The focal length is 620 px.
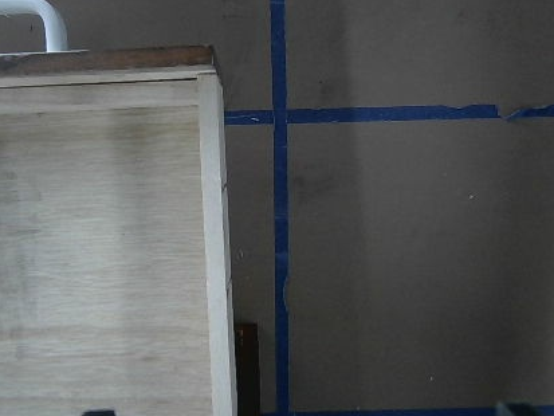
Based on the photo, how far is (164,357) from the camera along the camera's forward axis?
35.4 cm

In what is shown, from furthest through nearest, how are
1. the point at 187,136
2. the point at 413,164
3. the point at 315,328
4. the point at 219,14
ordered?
the point at 315,328 > the point at 413,164 > the point at 219,14 > the point at 187,136

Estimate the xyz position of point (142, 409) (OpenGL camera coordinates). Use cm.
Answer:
(-7.7, -11.6, -35.8)

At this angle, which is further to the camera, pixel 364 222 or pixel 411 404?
pixel 411 404

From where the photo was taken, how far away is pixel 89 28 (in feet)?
1.374

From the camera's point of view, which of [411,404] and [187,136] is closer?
[187,136]

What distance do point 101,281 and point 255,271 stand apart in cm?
14.6

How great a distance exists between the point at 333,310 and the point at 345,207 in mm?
82

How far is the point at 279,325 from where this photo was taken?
47.9 centimetres

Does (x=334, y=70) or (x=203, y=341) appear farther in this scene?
(x=334, y=70)

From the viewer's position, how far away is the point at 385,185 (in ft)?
1.487

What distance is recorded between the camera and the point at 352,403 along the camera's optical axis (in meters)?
0.498

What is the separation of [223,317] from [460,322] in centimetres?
24.7

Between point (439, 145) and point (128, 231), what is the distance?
23.1 cm

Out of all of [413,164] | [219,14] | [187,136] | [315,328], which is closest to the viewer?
[187,136]

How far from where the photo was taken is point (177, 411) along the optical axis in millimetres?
359

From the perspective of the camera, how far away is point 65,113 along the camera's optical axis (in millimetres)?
335

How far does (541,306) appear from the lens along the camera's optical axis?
481 mm

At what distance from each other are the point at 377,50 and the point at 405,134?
0.063 m

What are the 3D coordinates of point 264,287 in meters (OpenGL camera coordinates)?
(-0.009, -0.060, -0.471)

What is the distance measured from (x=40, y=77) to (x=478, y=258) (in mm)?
336

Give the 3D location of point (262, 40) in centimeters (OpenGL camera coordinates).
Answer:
(-1.0, 11.5, -42.4)

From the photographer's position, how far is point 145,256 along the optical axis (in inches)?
13.63
